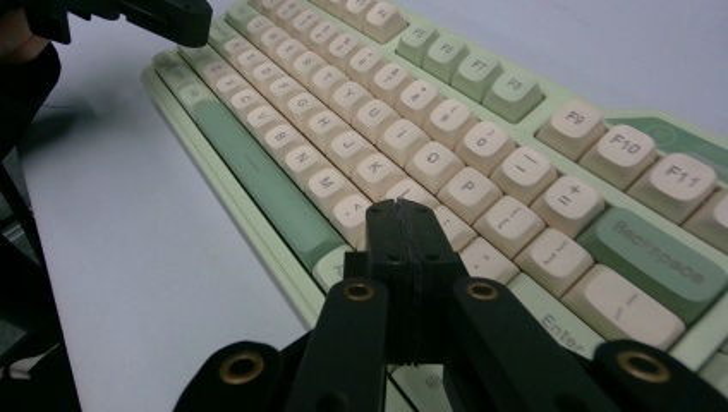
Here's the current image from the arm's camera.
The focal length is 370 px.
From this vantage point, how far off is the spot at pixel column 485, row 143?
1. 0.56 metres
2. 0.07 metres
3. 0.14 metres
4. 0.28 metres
3
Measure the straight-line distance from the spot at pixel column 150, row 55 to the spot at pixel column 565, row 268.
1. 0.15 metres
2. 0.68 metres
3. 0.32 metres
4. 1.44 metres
3
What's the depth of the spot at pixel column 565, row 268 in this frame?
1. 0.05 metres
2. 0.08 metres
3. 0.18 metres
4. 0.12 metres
4
